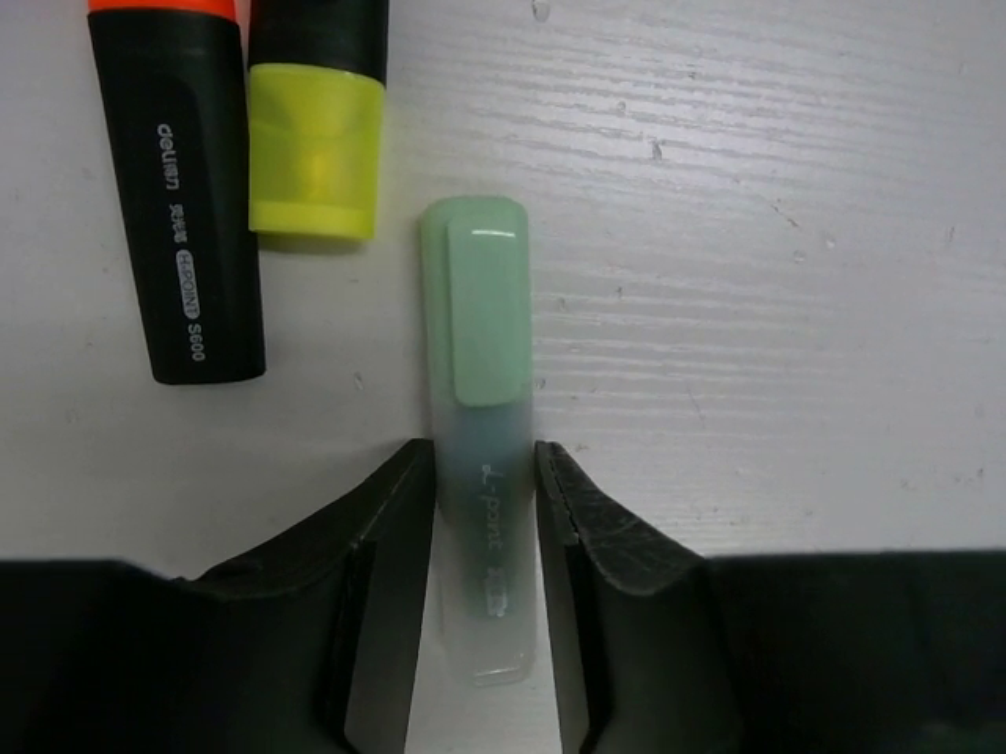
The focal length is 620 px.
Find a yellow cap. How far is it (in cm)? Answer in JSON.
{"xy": [312, 113], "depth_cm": 12.0}
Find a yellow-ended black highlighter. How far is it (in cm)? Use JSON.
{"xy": [316, 51], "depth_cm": 11.8}
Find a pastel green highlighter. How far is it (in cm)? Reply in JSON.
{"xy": [477, 258], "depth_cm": 13.5}
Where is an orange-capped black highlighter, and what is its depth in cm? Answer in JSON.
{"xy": [165, 54], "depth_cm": 11.6}
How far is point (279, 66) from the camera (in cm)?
11.8
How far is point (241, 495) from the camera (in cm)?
14.7
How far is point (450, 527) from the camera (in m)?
0.151
